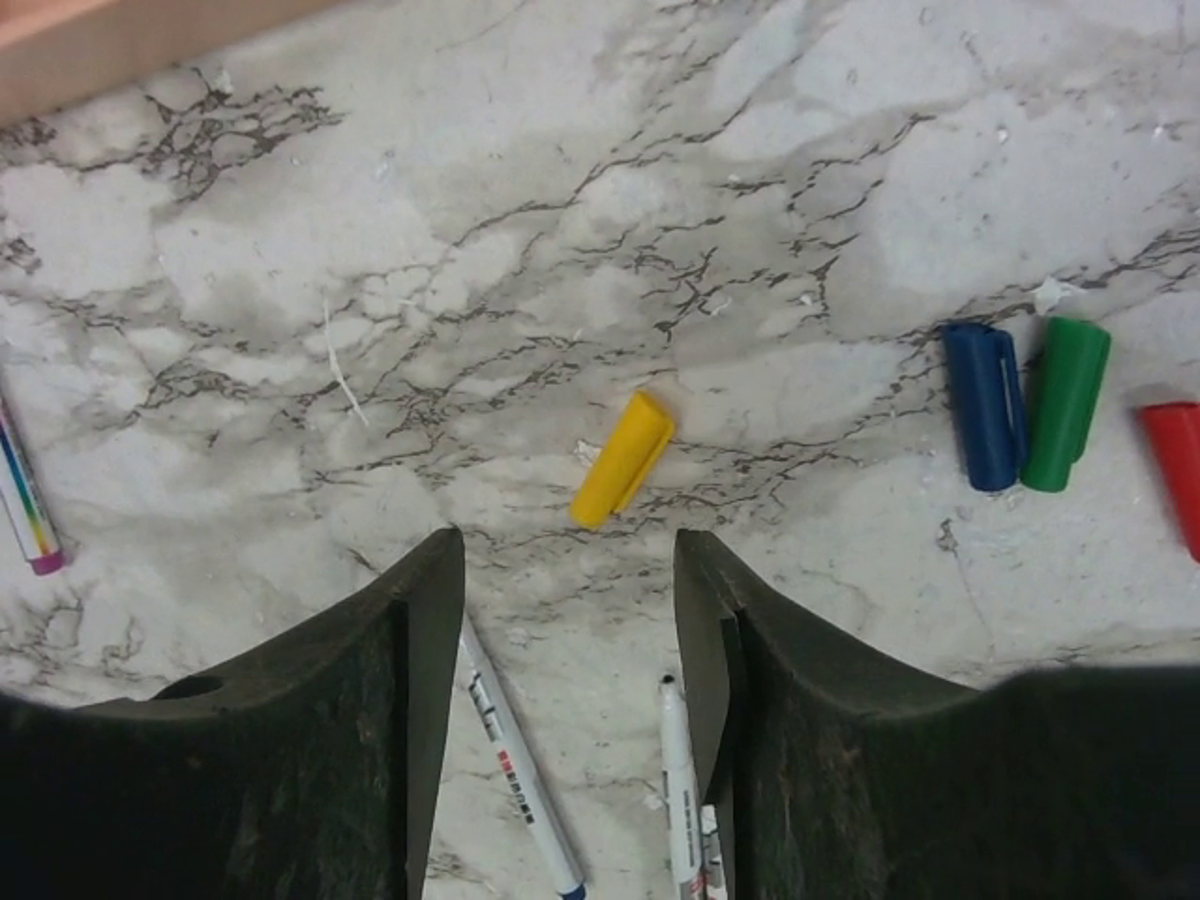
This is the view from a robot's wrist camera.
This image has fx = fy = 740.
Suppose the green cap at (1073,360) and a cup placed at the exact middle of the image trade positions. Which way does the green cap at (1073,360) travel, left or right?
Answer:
Left
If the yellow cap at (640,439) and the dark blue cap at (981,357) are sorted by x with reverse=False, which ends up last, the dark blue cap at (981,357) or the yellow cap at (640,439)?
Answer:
The dark blue cap
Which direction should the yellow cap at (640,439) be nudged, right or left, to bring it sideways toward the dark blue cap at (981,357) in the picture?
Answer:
Right
